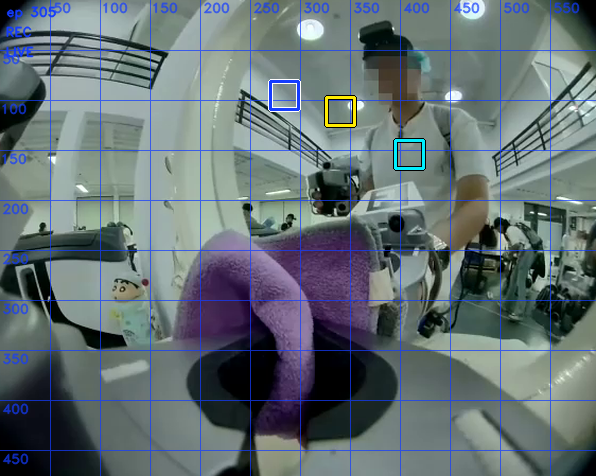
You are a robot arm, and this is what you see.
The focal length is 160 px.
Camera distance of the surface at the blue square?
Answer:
~3236 mm
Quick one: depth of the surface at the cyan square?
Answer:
~407 mm
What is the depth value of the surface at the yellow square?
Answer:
~4251 mm
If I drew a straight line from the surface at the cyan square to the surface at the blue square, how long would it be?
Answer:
~4422 mm
